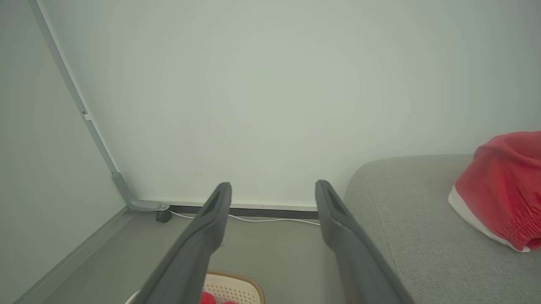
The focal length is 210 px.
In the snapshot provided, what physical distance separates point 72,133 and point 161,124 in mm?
323

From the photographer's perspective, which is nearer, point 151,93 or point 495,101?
point 495,101

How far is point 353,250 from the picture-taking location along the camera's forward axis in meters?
0.073

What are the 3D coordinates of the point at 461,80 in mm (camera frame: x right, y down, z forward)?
(500, -229, 531)

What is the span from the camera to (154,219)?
0.990 metres

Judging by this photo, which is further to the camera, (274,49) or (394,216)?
(274,49)

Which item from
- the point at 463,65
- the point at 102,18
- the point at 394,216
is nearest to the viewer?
the point at 394,216

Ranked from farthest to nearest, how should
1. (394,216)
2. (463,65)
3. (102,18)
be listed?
(102,18) → (463,65) → (394,216)

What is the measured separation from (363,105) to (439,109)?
0.208 meters

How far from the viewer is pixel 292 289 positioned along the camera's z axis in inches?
24.27

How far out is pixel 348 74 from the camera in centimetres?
58.3

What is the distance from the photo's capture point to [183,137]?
2.617ft

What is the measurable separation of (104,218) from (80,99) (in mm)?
489

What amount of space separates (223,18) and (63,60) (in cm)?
61.8

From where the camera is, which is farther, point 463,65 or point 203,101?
point 203,101

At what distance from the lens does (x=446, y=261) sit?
255mm

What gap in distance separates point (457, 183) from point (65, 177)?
3.670 ft

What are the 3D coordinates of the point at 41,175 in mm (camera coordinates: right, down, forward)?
(-757, 25, 660)

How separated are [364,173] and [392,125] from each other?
0.230m

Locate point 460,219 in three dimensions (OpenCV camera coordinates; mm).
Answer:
(279, 76, 300)

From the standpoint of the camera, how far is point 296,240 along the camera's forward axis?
78.0 centimetres

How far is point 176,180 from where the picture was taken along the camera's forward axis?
91.9cm

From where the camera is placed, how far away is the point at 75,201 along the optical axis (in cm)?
76.3
